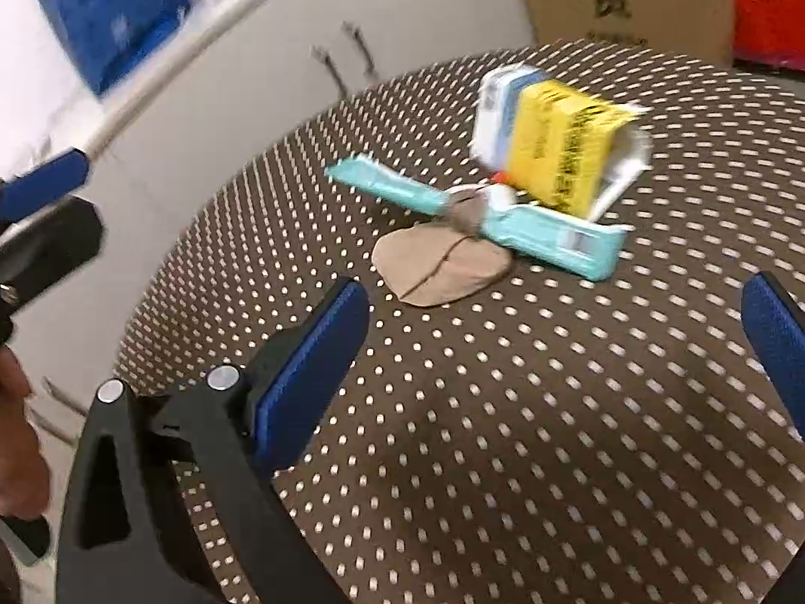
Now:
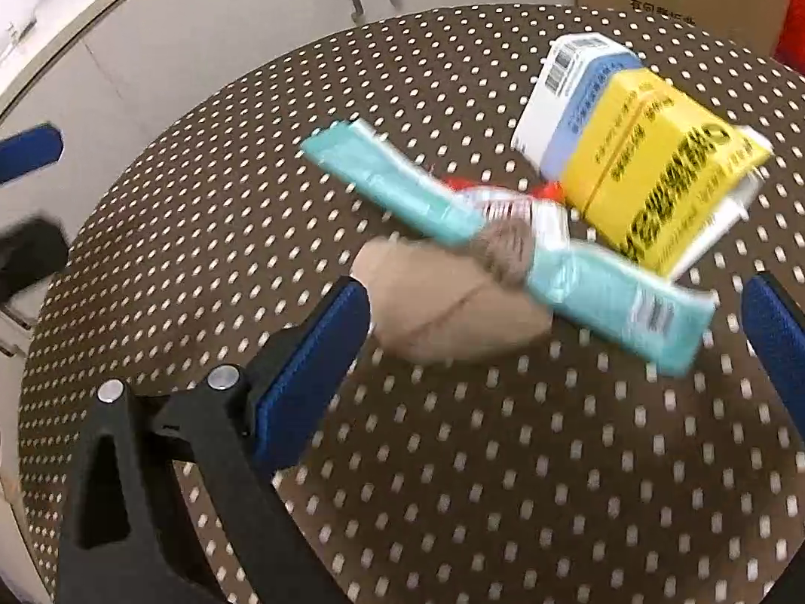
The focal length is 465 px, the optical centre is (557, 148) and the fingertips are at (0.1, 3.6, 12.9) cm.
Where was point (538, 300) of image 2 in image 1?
[494, 242]
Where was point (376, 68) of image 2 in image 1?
[367, 125]
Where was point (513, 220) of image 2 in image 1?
[470, 193]
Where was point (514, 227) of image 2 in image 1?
[471, 196]
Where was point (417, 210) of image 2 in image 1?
[404, 195]
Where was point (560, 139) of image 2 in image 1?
[501, 143]
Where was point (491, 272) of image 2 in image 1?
[462, 231]
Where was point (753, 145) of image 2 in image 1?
[624, 112]
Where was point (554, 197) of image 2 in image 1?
[502, 181]
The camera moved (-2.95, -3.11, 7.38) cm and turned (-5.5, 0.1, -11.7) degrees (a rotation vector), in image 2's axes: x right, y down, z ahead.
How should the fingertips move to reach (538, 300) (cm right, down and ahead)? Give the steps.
Same point in image 1: (494, 242)
Lens distortion: small
With the camera's turn undone = (494, 242) rotated by (5.5, -0.1, 11.7) degrees = (481, 182)
Disparity in y = 182 - 300 = -118 px
Pixels from centre = 182 - 148 = 34 px
Depth = (focal length · move down - pixels from centre · move ahead) / disparity = (465 · (-3.11) - 34 · 7.38) / (-118) = (-1446.15 - 250.92) / (-118) = -1697.07 / (-118) = 14.4 cm
Right of the camera ≈ -0.6 cm
Down from the camera ≈ 4.9 cm
From the fingertips = (right, down, depth) - fingertips = (-0.6, 4.9, 14.4) - (0.1, 3.6, 12.9) = (-0.7, 1.3, 1.5) cm
Between the fingers? maybe
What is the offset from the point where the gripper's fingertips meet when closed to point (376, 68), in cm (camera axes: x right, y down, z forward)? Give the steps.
Same point in image 1: (367, 125)
Lens distortion: small
With the camera's turn undone = (367, 125) rotated by (5.5, -0.1, 11.7) degrees = (377, 41)
Disparity in y = 41 - 68 = -27 px
Pixels from centre = 41 - 148 = -107 px
Depth = (focal length · move down - pixels from centre · move ahead) / disparity = (465 · (-3.11) - (-107) · 7.38) / (-27) = (-1446.15 - (-789.66)) / (-27) = -656.49 / (-27) = 24.3 cm
Right of the camera ≈ -10.2 cm
Down from the camera ≈ -4.4 cm
From the fingertips = (right, down, depth) - fingertips = (-10.2, -4.4, 24.3) - (0.1, 3.6, 12.9) = (-10.3, -8.0, 11.4) cm
Between the fingers? no
